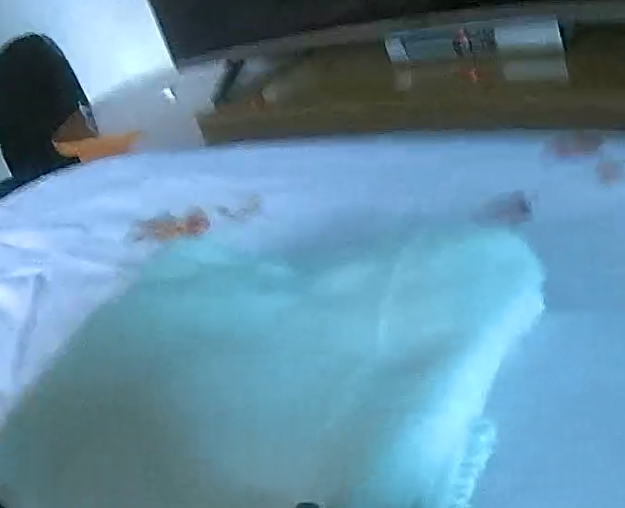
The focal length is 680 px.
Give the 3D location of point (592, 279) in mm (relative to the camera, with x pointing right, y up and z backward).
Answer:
(110, -8, -258)

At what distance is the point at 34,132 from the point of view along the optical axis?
2.247m

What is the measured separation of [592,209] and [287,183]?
0.698 ft

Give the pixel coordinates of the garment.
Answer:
(270, 382)

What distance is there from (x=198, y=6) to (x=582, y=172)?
39.82 inches

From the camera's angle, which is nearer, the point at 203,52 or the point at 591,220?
the point at 591,220

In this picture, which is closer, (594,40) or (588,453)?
(588,453)

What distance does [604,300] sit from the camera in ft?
0.798

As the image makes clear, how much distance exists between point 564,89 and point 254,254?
529 millimetres

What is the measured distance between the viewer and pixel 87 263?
1.463 feet

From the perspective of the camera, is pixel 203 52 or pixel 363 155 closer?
pixel 363 155

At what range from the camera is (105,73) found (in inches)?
78.95

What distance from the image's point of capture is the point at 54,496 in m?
0.211

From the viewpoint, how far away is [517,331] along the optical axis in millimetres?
238

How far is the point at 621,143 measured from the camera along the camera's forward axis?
0.375 meters

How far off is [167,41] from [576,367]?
1.251 meters

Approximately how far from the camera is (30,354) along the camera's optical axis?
1.193 ft

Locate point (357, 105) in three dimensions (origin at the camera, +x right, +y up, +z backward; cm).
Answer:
(6.0, 20.7, -95.2)
